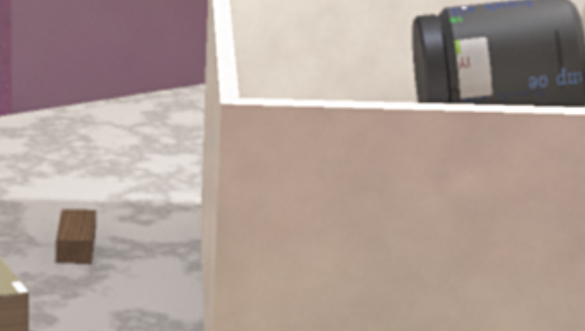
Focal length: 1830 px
Quick one: depth of the block at pixel (x=75, y=236)? Roughly is fine.
about 1349 mm
Which one is farther, camera-wise: the spot at (x=188, y=110) or the jar at pixel (x=502, y=55)?
the spot at (x=188, y=110)
How far is it from the block at pixel (x=75, y=236) over to the jar at pixel (x=502, y=55)? Roughly is fine.
about 374 mm
The spot at (x=393, y=92) or the spot at (x=243, y=180): which one is farther away from the camera?
the spot at (x=393, y=92)
Give the 3D distance separating the spot at (x=393, y=92) and the spot at (x=243, y=180). Roughly is fine.
about 416 mm
What is the true 3D distance from the spot at (x=188, y=110) to the spot at (x=544, y=287)? Roughly is fine.
about 731 mm
